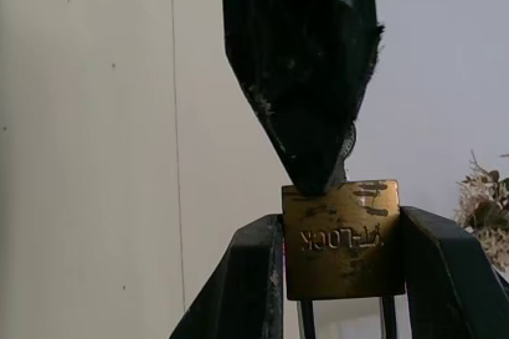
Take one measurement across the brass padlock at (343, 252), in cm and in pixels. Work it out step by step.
Actual size ≈ 2.3 cm
Opposite edges: (339, 184), (346, 298)
Size in pixels = √((346 − 339)² + (298 − 184)²) = 114 px
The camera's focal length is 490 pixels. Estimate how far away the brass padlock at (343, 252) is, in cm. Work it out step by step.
Depth = focal length × actual size / size in pixels = 490 × 2.3 / 114 = 9.9 cm
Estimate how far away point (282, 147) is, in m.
0.095
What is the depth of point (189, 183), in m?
0.343
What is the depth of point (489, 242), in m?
0.578
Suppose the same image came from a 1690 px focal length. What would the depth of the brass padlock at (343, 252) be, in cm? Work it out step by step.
Depth = focal length × actual size / size in pixels = 1690 × 2.3 / 114 = 34.1 cm
